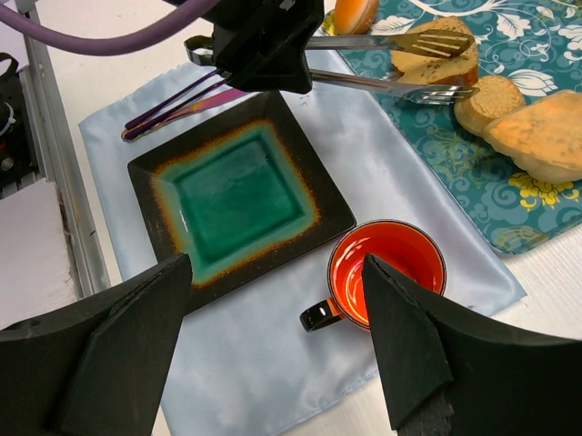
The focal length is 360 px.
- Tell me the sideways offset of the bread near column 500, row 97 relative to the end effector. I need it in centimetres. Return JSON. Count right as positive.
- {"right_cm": 21.1}
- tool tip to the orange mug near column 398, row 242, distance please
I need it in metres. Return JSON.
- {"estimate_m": 0.180}
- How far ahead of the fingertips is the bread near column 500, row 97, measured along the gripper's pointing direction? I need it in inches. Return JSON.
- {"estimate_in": 9.3}
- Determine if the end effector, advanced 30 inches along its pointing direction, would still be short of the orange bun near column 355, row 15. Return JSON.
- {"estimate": false}
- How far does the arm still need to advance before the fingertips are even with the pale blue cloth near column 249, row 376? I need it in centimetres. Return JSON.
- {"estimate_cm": 2.1}
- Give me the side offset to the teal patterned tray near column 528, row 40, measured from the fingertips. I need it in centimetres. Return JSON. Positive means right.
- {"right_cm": 27.8}
